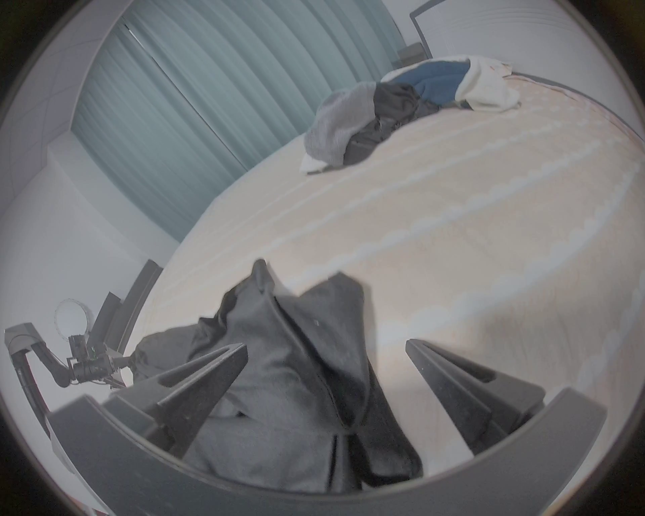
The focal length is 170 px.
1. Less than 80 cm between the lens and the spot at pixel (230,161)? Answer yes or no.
no
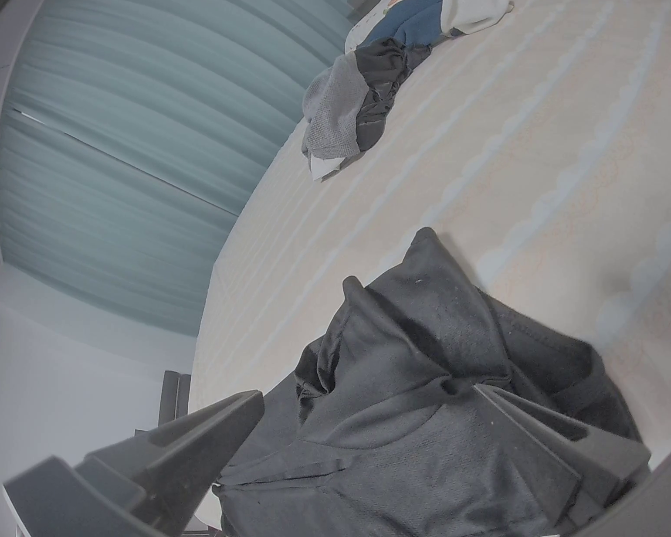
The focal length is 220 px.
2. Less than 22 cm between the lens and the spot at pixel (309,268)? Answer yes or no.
no
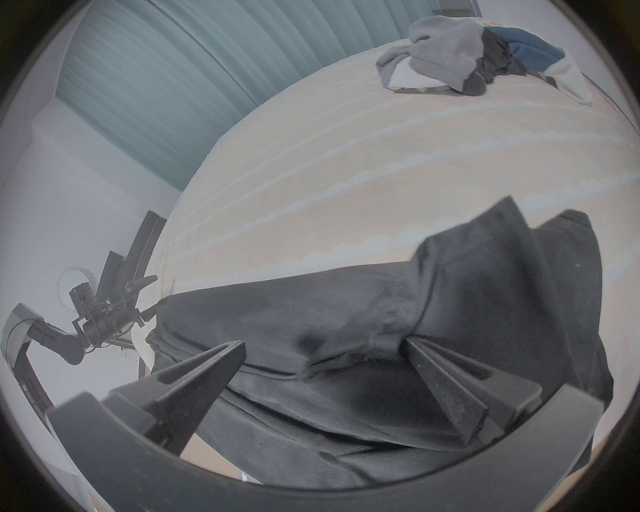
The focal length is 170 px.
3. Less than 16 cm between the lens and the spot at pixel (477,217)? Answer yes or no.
yes
